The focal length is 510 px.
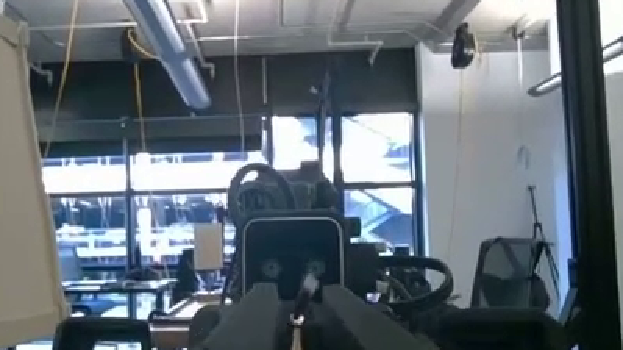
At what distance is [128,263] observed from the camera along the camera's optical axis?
14.355ft

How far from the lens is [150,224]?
4.45 metres

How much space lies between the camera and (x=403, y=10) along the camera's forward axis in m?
4.37

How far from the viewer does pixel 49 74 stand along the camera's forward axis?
470.8 centimetres

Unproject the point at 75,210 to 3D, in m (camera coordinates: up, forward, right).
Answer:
(-0.319, 4.454, -2.183)

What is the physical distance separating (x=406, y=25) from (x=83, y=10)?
2.72 m

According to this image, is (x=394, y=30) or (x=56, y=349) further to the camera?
(x=394, y=30)

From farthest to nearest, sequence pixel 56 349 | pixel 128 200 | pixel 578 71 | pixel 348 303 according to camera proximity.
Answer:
pixel 128 200 > pixel 578 71 > pixel 56 349 > pixel 348 303

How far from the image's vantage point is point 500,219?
14.980 feet

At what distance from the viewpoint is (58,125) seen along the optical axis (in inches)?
181.88

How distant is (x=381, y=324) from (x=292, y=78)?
486.0 centimetres

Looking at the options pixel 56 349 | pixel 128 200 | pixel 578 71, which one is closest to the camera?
pixel 56 349

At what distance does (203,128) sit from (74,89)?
1.32 metres

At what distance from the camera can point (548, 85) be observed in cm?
452.9

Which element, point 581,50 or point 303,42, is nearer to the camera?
point 581,50

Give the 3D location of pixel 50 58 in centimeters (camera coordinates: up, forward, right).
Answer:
(111.5, 468.4, -249.4)

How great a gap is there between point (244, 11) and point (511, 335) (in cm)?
428.3

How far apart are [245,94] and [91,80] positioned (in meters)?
1.49

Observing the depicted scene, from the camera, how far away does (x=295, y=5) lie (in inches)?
165.00

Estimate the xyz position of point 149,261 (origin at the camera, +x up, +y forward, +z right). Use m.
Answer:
(-0.782, 4.400, -1.474)

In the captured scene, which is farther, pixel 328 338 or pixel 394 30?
pixel 394 30

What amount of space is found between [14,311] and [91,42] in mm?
4765

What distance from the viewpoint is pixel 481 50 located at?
4748mm
